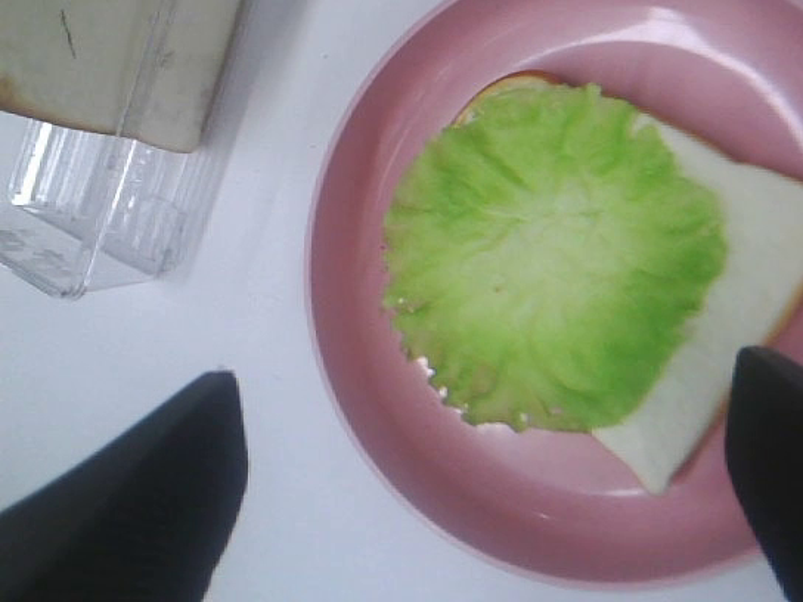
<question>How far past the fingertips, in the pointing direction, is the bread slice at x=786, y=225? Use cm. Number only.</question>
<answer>10</answer>
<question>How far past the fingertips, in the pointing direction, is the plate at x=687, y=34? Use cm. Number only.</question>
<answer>15</answer>
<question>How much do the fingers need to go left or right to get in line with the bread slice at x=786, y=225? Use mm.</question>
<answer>right 95</answer>
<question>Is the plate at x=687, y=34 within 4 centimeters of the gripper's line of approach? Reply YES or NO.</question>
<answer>NO</answer>
